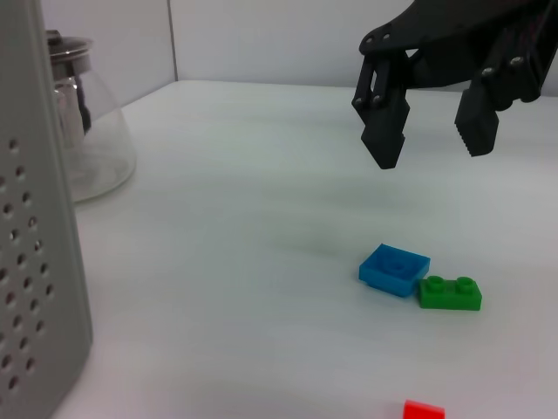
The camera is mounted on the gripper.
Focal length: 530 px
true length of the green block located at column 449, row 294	3 cm
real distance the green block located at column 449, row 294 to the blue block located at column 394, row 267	3 cm
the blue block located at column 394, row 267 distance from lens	31 cm
